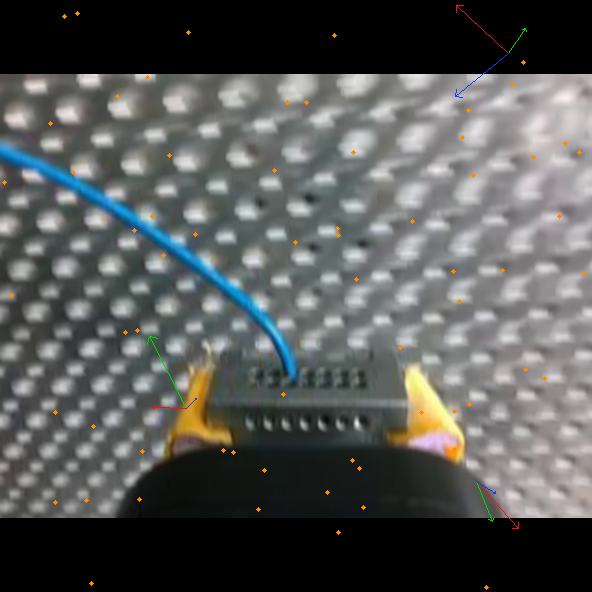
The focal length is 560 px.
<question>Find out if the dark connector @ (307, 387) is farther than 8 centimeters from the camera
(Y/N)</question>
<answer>Y</answer>
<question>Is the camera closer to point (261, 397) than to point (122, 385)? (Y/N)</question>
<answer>Y</answer>
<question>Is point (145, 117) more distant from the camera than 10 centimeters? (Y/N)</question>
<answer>Y</answer>
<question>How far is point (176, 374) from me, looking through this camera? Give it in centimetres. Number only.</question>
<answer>25.4</answer>
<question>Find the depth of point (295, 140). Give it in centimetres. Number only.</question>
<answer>19.9</answer>
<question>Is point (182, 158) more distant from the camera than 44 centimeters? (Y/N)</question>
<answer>N</answer>
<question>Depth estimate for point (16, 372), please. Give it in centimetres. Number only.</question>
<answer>26.4</answer>
